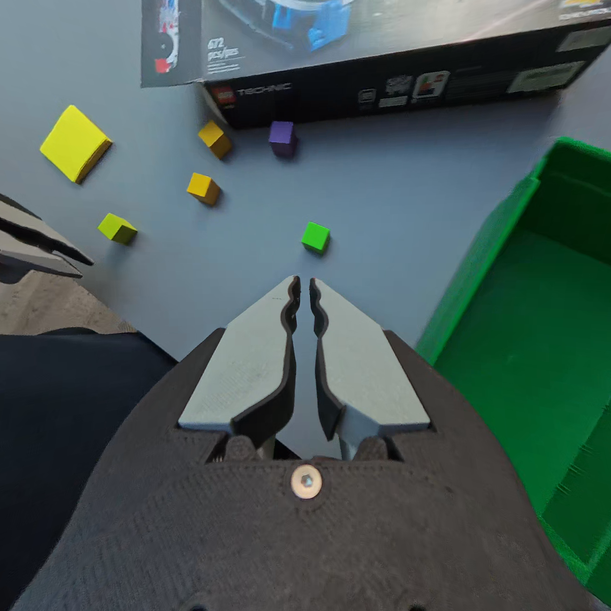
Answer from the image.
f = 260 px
<question>Tell me which of the point at (477, 25) and the point at (101, 317) sits nearer to the lens. Answer in a sentence.</question>
<answer>Measured from the camera, the closer of the point at (477, 25) and the point at (101, 317) is the point at (477, 25).</answer>
<question>Tell me the distance from the viewpoint to the point at (457, 450). Measure in cm. Round it. Answer in a sentence.</question>
<answer>The point at (457, 450) appears at a camera distance of 6 cm.</answer>
<question>Now find how far the point at (508, 608) is from the point at (477, 25). Measure in cm. Round it. Answer in a sentence.</question>
<answer>The distance separating the point at (477, 25) and the point at (508, 608) is roughly 37 cm.</answer>
<question>Report the depth value at the point at (199, 339). Measure in cm. Round it. Answer in a sentence.</question>
<answer>Measured from the camera, the point at (199, 339) is 33 cm away.</answer>
<question>Would you say the point at (366, 98) is behind the point at (390, 388), depth-wise, from the camera's view? Return a boolean.</question>
<answer>true</answer>
<question>How far is the point at (199, 339) from the point at (366, 98), in cm? Round it. Answer in a sentence.</question>
<answer>The real-world distance between the point at (199, 339) and the point at (366, 98) is approximately 35 cm.</answer>
<question>Give an estimate of the distance between the point at (457, 450) and the point at (101, 317). Measure in cm. Round it. Answer in a sentence.</question>
<answer>The 3D distance between the point at (457, 450) and the point at (101, 317) comes to 154 cm.</answer>
